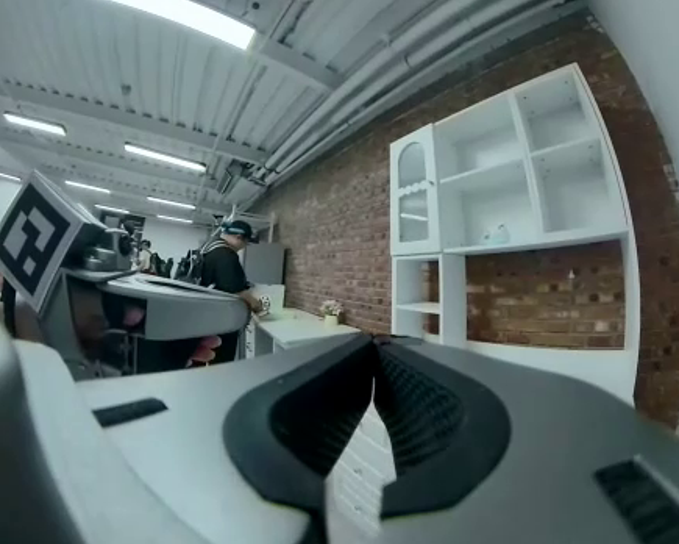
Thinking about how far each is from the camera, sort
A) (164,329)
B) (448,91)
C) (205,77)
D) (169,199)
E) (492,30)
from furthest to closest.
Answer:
(169,199)
(205,77)
(448,91)
(492,30)
(164,329)

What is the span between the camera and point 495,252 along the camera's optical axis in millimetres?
901

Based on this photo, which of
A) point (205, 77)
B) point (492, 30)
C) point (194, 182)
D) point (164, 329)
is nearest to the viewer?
point (164, 329)

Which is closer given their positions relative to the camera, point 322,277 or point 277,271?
point 322,277

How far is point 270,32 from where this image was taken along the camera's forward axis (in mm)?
1158

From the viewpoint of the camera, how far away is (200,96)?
75.48 inches

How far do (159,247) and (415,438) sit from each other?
5.832 meters

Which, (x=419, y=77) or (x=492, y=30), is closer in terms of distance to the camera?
(x=492, y=30)

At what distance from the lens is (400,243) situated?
1110mm

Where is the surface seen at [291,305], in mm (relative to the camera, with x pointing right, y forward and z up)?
(-571, 2844, -401)

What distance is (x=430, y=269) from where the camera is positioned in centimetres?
131.6

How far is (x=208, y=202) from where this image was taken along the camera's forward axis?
4.692 m

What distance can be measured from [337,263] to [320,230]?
18.30 inches

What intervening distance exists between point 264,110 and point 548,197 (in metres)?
2.707

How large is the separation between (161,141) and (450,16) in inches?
153.95

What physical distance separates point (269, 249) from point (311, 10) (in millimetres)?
2446

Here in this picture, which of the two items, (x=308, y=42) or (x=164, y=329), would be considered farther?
(x=308, y=42)

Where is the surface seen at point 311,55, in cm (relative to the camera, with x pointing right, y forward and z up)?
(-29.3, 142.0, 171.7)

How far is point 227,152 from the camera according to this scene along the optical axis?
9.404 ft

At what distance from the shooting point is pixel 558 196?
0.677 metres

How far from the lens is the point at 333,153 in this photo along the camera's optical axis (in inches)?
88.72

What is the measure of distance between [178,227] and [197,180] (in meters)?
1.265

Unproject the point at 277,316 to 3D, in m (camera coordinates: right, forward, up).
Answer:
(-0.567, 2.185, -0.410)
